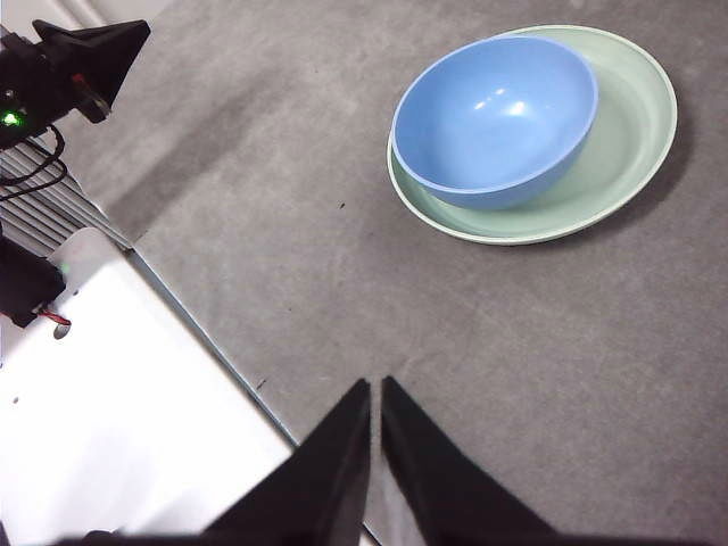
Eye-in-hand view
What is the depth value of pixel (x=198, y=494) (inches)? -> 13.6 inches
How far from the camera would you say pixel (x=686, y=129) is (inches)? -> 13.8 inches
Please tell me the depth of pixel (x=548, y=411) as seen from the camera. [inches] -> 11.7 inches
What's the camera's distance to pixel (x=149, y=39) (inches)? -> 26.3 inches
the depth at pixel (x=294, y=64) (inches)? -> 21.2 inches
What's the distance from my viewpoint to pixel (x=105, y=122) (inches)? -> 24.0 inches
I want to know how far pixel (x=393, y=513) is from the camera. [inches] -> 11.8 inches
